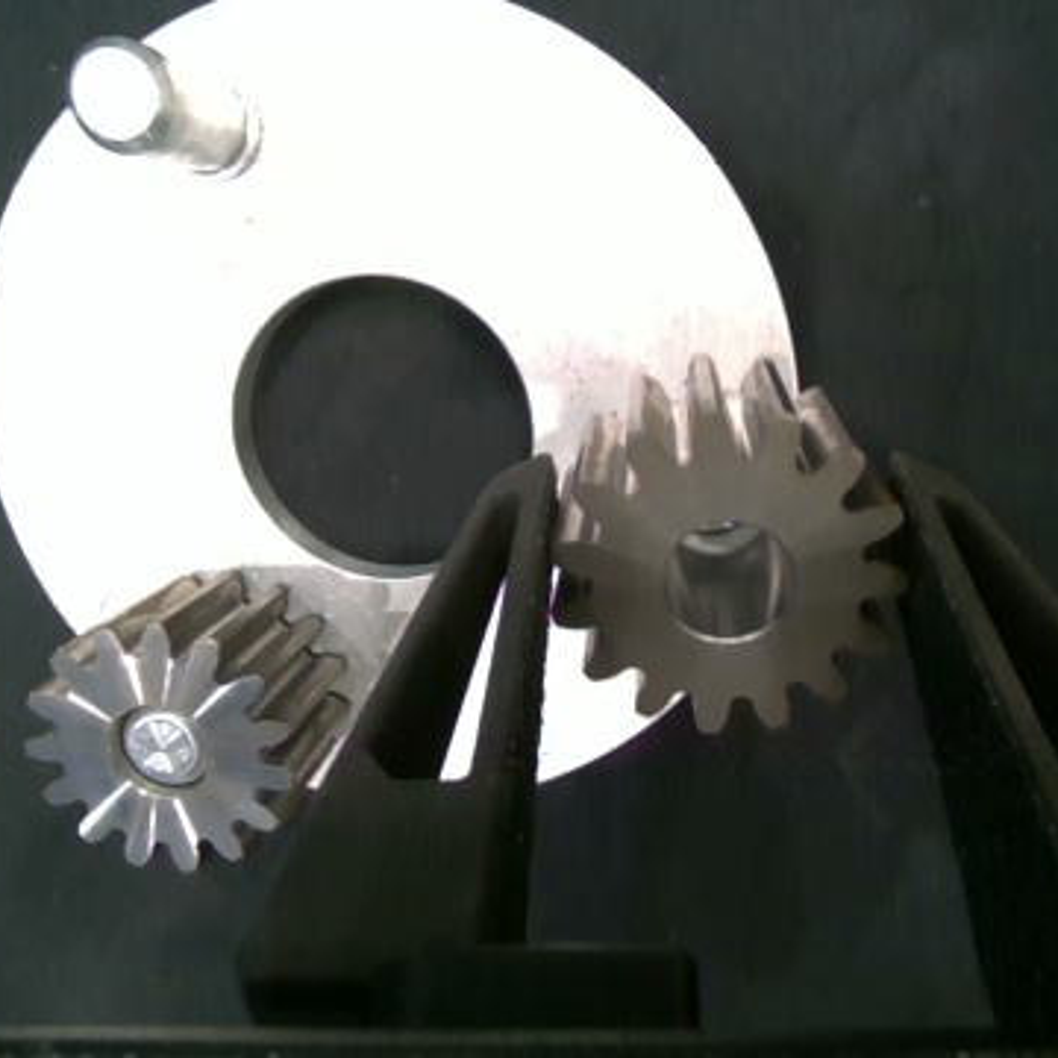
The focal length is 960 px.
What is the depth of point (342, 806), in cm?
7.3
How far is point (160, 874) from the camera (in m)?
0.191
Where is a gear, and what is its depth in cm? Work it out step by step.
Location: (718, 586)
Opposite edges: (730, 409), (730, 709)
Apparent size = 709 - 409 = 300 px
Real size ≈ 3.5 cm
Depth = focal length * real size / apparent size = 960 * 3.5 / 300 = 11.2 cm
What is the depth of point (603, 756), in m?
0.180
